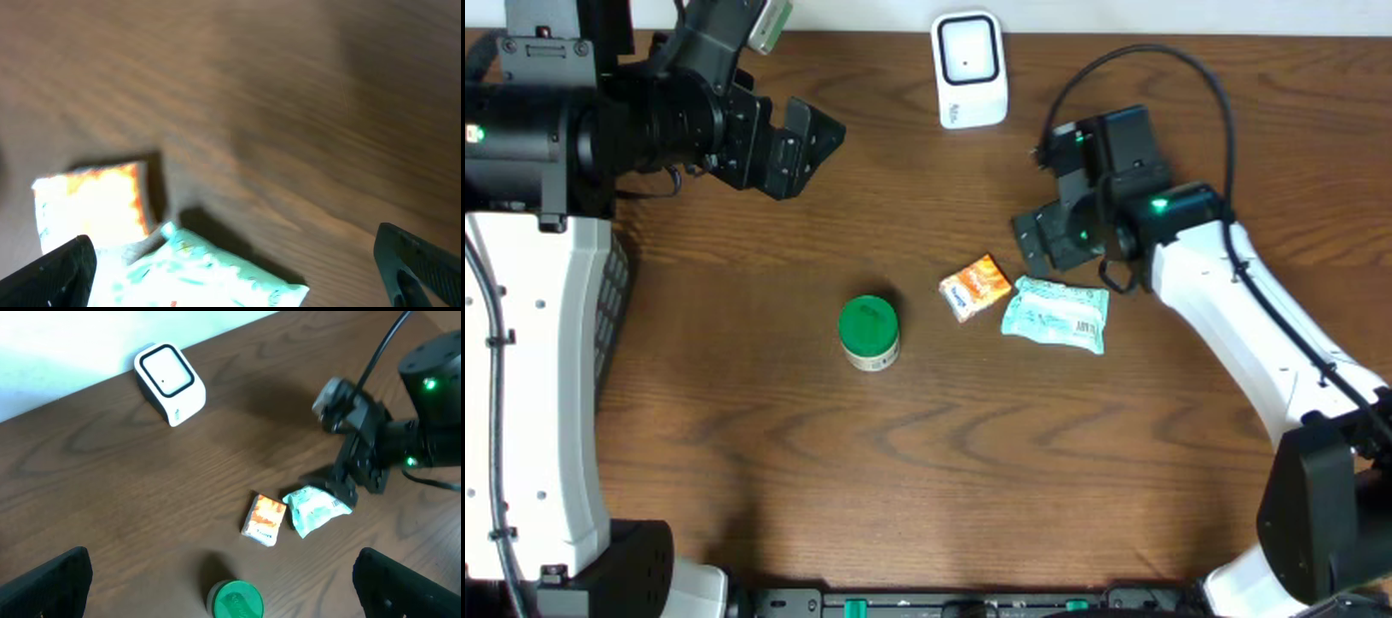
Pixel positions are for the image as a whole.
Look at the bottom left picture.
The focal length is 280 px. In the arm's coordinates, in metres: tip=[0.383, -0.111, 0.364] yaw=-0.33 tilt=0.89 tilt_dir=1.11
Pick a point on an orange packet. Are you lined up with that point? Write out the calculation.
Orange packet: pixel (264, 518)
Where the gripper would land, going straight down: (180, 582)
Offset right in the picture ~ 0.129 m
Offset up in the picture ~ 0.098 m
Picture right, in the arm's axes = (cos(yaw), sin(yaw)) = (cos(-0.33), sin(-0.33)) = (0.946, -0.324)
Picture up, in the arm's axes = (-sin(yaw), cos(yaw)) = (0.324, 0.946)
Move = offset right * picture right + offset up * picture up = 0.129 * (0.946, -0.324) + 0.098 * (0.324, 0.946) = (0.154, 0.051) m
Goal = tip + move = (0.383, -0.111) + (0.154, 0.051) = (0.537, -0.060) m
Distance to move = sqrt(0.154**2 + 0.051**2) = 0.162 m
Lined up (within 0.02 m)? 0.162 >= 0.02, so no
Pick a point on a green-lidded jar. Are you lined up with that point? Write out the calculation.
Green-lidded jar: pixel (236, 600)
Where the gripper would land, going straight down: (180, 582)
Offset right in the picture ~ 0.071 m
Offset up in the picture ~ -0.022 m
Picture right, in the arm's axes = (cos(yaw), sin(yaw)) = (cos(-0.33), sin(-0.33)) = (0.946, -0.324)
Picture up, in the arm's axes = (-sin(yaw), cos(yaw)) = (0.324, 0.946)
Move = offset right * picture right + offset up * picture up = 0.071 * (0.946, -0.324) + (-0.022) * (0.324, 0.946) = (0.060, -0.044) m
Goal = tip + move = (0.383, -0.111) + (0.060, -0.044) = (0.443, -0.155) m
Distance to move = sqrt(0.060**2 + (-0.044)**2) = 0.074 m
Lined up (within 0.02 m)? 0.074 >= 0.02, so no
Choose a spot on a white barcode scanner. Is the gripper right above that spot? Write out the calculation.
White barcode scanner: pixel (169, 381)
Where the gripper would land, going straight down: (180, 582)
Offset right in the picture ~ -0.043 m
Offset up in the picture ~ 0.318 m
Picture right, in the arm's axes = (cos(yaw), sin(yaw)) = (cos(-0.33), sin(-0.33)) = (0.946, -0.324)
Picture up, in the arm's axes = (-sin(yaw), cos(yaw)) = (0.324, 0.946)
Move = offset right * picture right + offset up * picture up = -0.043 * (0.946, -0.324) + 0.318 * (0.324, 0.946) = (0.062, 0.315) m
Goal = tip + move = (0.383, -0.111) + (0.062, 0.315) = (0.445, 0.204) m
Distance to move = sqrt(0.062**2 + 0.315**2) = 0.321 m
Lined up (within 0.02 m)? 0.321 >= 0.02, so no
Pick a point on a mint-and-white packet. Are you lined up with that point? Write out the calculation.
Mint-and-white packet: pixel (315, 507)
Where the gripper would land, going straight down: (180, 582)
Offset right in the picture ~ 0.226 m
Offset up in the picture ~ 0.124 m
Picture right, in the arm's axes = (cos(yaw), sin(yaw)) = (cos(-0.33), sin(-0.33)) = (0.946, -0.324)
Picture up, in the arm's axes = (-sin(yaw), cos(yaw)) = (0.324, 0.946)
Move = offset right * picture right + offset up * picture up = 0.226 * (0.946, -0.324) + 0.124 * (0.324, 0.946) = (0.254, 0.044) m
Goal = tip + move = (0.383, -0.111) + (0.254, 0.044) = (0.637, -0.067) m
Distance to move = sqrt(0.254**2 + 0.044**2) = 0.258 m
Lined up (within 0.02 m)? 0.258 >= 0.02, so no
